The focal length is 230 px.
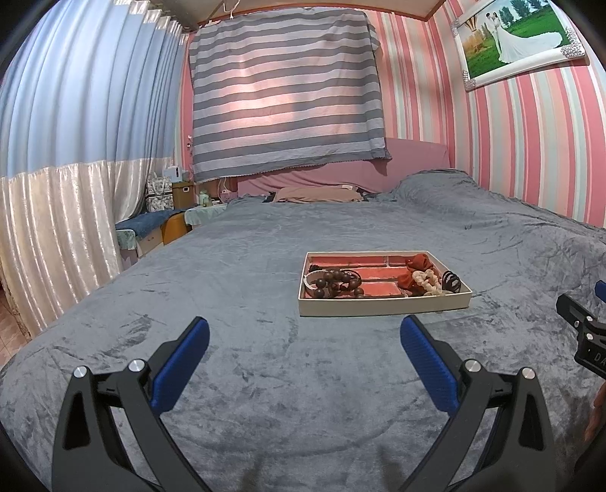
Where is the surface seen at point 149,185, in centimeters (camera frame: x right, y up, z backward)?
(-136.9, 55.6, -169.6)

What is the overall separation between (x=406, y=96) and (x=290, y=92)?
3.682ft

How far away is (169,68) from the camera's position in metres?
1.51

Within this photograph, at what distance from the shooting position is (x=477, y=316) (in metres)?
0.33

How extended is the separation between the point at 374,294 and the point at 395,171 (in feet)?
5.75

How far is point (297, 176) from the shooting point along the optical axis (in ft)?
6.33

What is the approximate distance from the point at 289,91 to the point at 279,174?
0.76 metres

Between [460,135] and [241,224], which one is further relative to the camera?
[460,135]

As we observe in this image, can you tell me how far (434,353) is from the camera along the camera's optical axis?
71 millimetres

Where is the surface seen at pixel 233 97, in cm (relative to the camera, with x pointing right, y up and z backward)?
(-62.8, 135.3, -170.4)

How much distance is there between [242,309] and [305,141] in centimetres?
175.3

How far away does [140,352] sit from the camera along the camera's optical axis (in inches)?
10.48

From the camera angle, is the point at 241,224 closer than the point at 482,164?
Yes

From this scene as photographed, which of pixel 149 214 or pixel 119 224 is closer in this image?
pixel 119 224

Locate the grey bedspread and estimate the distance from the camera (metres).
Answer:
[264, 378], 0.253 metres

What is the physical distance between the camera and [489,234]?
0.68 metres

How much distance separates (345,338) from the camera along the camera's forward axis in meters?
0.32

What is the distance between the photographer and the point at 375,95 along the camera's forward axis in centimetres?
159.9
